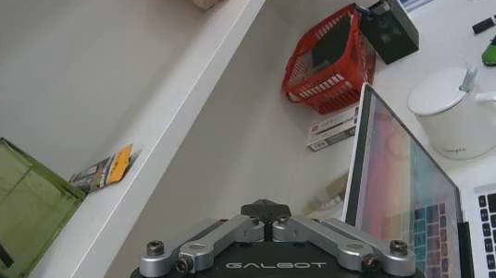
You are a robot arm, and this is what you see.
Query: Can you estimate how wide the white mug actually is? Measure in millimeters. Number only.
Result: 120
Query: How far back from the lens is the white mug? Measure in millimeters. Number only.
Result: 452
